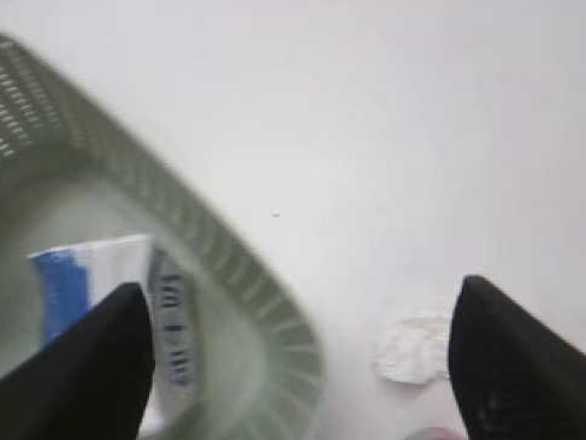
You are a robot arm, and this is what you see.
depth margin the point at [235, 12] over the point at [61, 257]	14.6 centimetres.
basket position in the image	[272, 336]
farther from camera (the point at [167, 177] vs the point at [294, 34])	The point at [294, 34].
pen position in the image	Pen not found.
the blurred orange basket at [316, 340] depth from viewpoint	Not in view.
